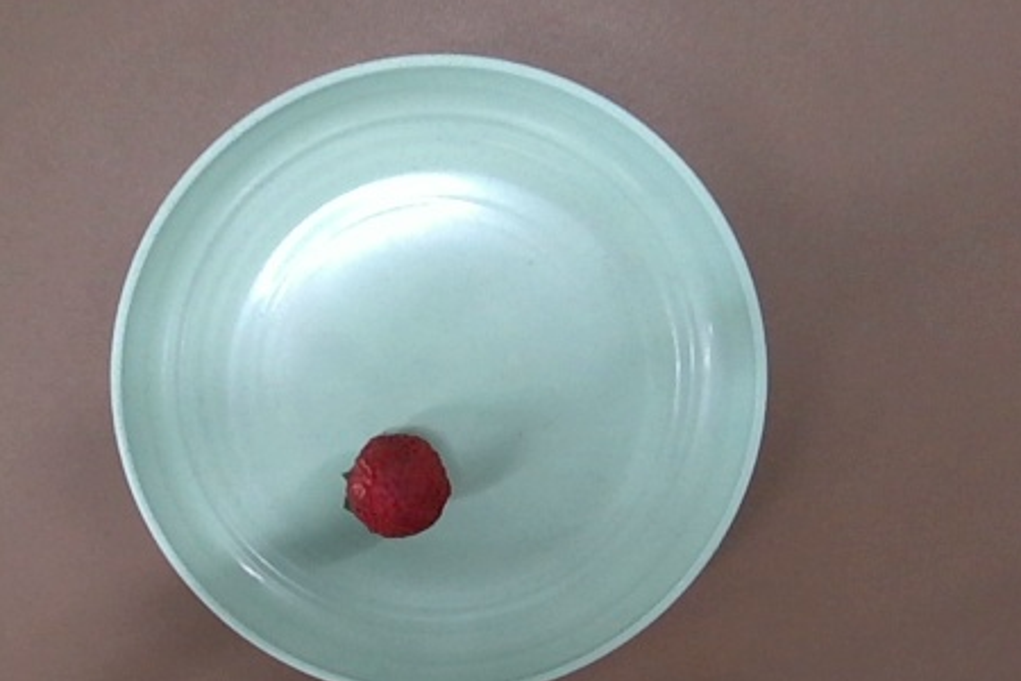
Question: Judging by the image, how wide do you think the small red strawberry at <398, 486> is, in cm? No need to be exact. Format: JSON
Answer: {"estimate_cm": 3}

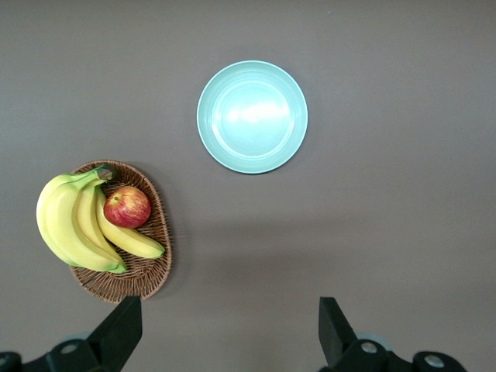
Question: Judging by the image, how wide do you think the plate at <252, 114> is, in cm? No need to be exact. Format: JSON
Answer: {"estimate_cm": 20}

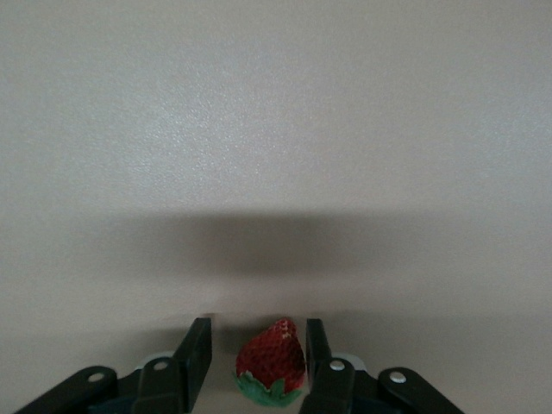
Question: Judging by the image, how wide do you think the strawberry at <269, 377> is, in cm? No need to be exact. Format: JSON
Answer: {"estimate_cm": 3}

